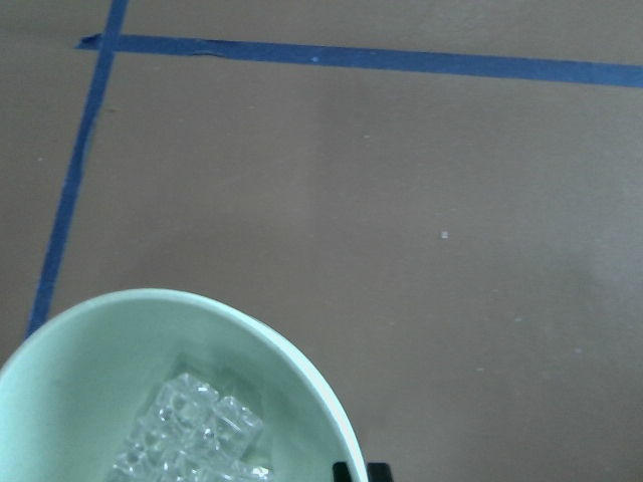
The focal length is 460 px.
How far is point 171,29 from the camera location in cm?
24.9

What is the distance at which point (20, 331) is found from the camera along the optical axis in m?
0.235

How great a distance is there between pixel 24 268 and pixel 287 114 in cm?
15.7

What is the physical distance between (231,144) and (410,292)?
4.47 inches

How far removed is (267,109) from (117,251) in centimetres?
10.4

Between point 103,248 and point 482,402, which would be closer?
point 482,402

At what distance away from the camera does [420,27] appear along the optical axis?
22.4 cm

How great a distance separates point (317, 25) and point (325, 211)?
3.72 inches

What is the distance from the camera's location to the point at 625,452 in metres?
0.188

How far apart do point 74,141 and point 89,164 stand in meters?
0.016

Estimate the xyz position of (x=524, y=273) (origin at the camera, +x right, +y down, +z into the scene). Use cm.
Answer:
(8.9, 1.5, 20.5)

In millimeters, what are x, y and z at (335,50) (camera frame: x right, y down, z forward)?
(6, -93, 229)

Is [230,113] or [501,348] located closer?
[501,348]

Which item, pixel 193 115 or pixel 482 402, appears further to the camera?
pixel 193 115

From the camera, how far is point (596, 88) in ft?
0.686

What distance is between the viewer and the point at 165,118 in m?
0.240

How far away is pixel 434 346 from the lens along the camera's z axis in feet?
0.675

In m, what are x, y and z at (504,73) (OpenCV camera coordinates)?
(0.084, -0.077, 0.215)

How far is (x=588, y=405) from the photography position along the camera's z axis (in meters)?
0.193

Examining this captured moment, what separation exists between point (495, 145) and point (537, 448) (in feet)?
0.435

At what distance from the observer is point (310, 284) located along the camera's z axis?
21.8 cm
